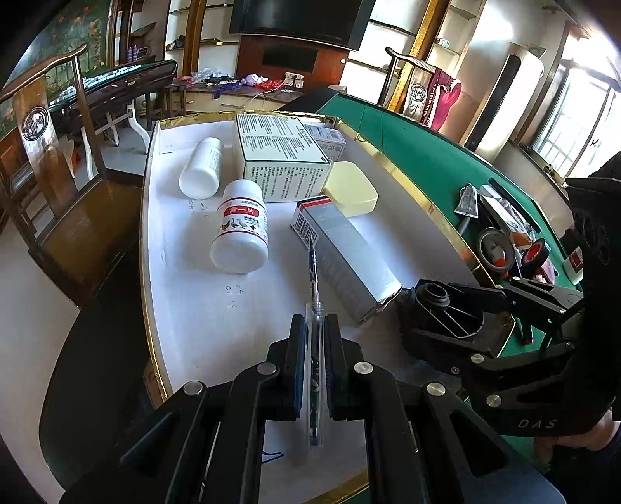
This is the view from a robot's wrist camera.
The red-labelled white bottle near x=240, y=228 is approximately 2.8 centimeters in width.
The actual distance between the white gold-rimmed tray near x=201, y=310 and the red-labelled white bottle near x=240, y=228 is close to 5.3 centimeters.
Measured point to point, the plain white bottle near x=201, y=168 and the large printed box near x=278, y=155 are 5.9 centimeters apart.
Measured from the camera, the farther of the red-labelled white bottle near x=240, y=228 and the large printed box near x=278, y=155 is the large printed box.
